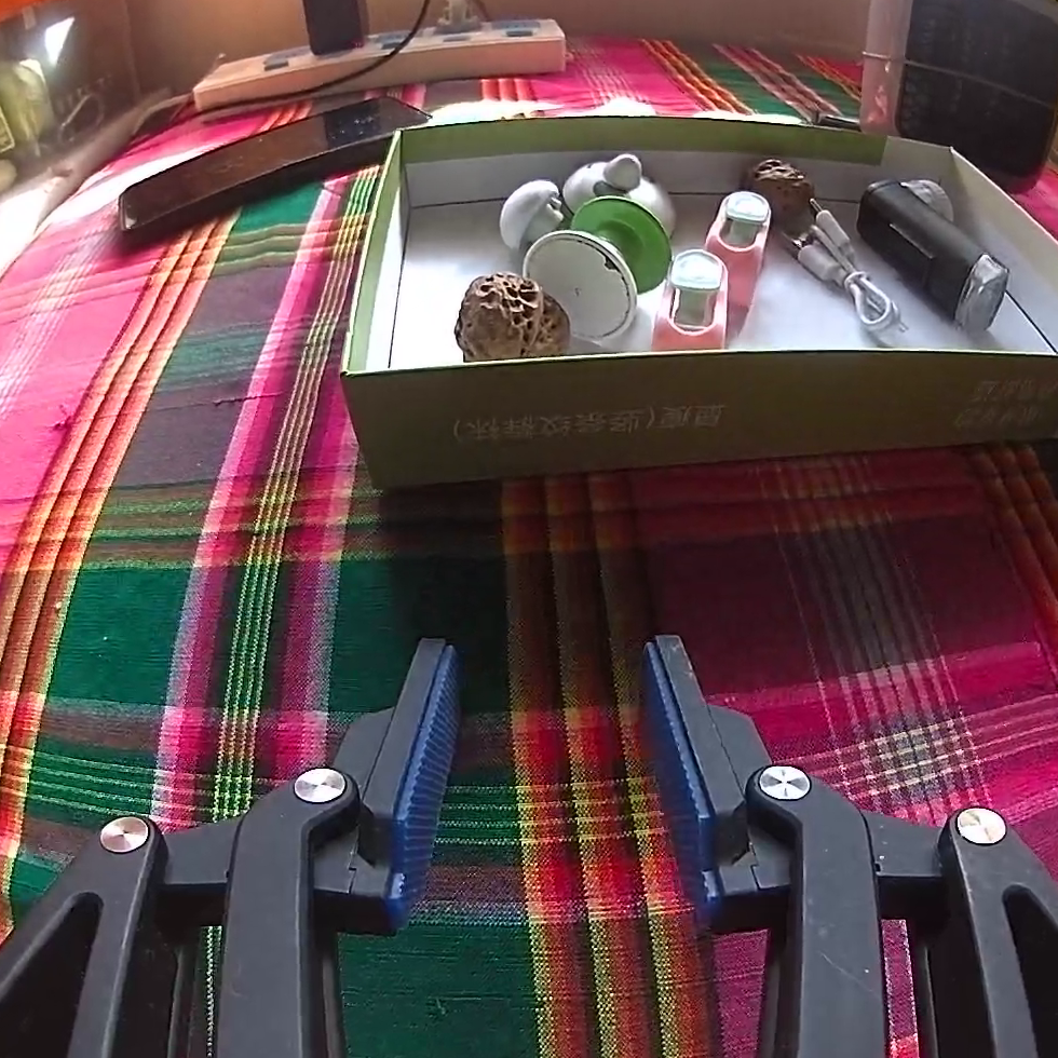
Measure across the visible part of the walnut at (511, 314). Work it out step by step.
True size ~ 2.7 cm
Opposite edges: (457, 318), (565, 312)
Apparent size = sqrt((565 - 457)**2 + (318 - 312)**2) = 108 px
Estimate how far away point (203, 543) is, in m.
0.146
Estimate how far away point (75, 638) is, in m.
0.128
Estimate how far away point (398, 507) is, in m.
0.153
